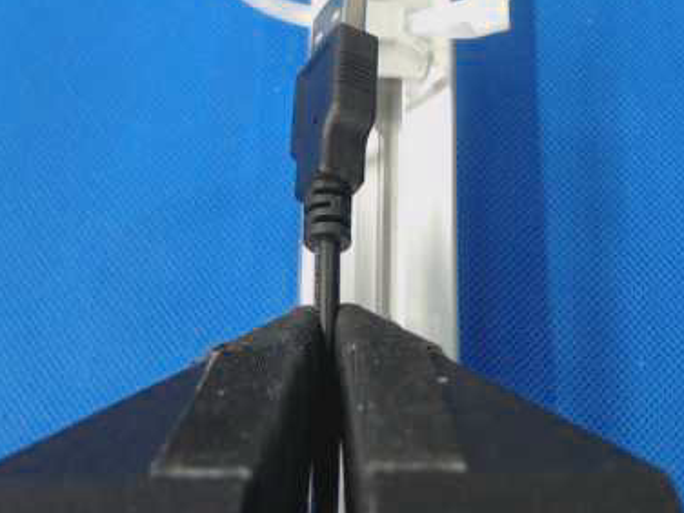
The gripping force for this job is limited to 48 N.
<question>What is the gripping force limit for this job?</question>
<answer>48 N</answer>
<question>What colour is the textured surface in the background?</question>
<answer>The background surface is blue.</answer>
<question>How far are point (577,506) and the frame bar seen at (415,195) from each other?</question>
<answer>149 mm</answer>
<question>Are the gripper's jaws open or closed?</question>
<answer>The jaws are closed, or very nearly so.</answer>
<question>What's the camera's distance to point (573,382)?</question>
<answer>231 mm</answer>
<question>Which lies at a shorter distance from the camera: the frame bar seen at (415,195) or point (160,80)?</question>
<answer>The frame bar seen at (415,195)</answer>
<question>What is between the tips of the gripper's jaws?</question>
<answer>A black USB cable</answer>
